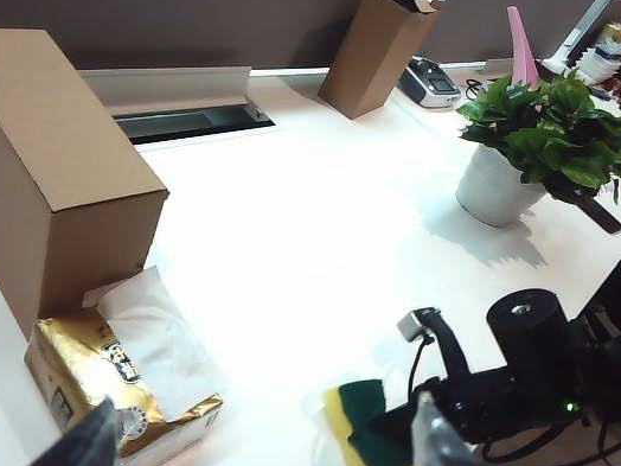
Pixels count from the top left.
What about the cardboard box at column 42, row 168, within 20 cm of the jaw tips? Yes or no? No
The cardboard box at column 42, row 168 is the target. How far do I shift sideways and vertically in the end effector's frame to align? Left: 19.4 cm, down: 8.8 cm
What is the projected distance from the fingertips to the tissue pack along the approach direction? Roughly 22.7 cm
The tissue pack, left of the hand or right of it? Left
